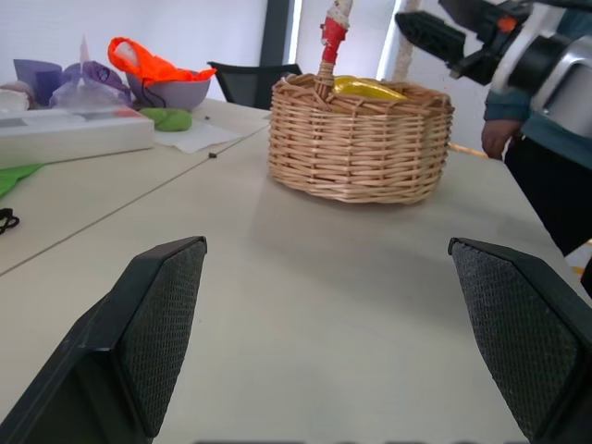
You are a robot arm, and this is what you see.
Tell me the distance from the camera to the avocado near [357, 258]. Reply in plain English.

I can't tell, because I don't see any avocado.

